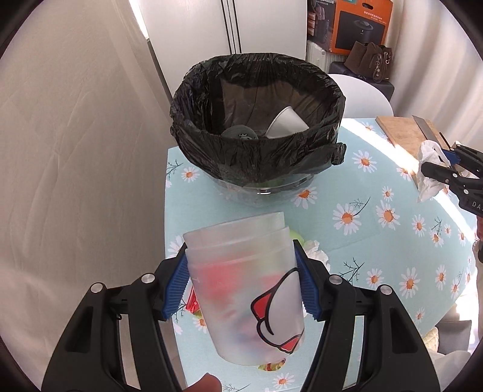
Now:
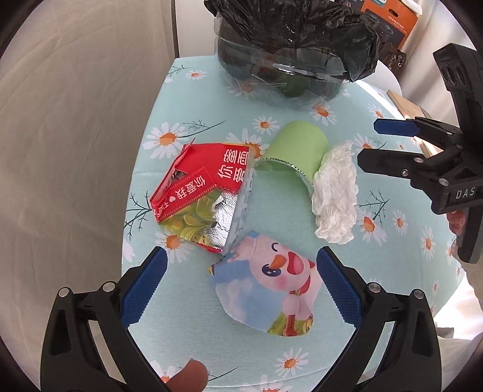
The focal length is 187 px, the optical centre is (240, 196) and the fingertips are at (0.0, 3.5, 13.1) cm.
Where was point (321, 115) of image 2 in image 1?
[302, 197]
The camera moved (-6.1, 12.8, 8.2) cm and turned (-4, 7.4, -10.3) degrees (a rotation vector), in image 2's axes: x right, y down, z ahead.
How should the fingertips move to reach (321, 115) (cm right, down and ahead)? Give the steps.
In image 1: (302, 197)
Lens distortion: too large to triangulate
Estimated depth ≈ 26.3 cm
Right of the camera ≈ 13.2 cm
Down from the camera ≈ -13.3 cm
Offset = (right, down, depth) − fingertips = (13.2, -13.3, 26.3) − (0.0, 3.5, 13.1) = (13.2, -16.8, 13.2) cm
Would the fingertips close on that exact spot? no
